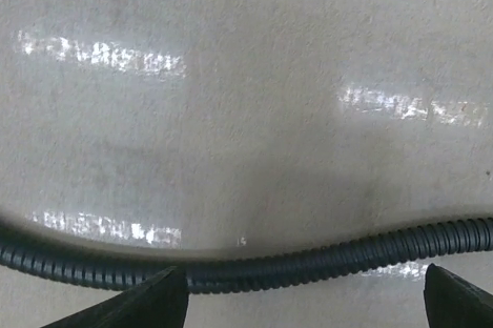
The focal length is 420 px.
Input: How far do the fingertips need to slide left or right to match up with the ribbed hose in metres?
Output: 0.113 metres to the left
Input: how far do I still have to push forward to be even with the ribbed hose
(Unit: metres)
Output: ~0.016 metres
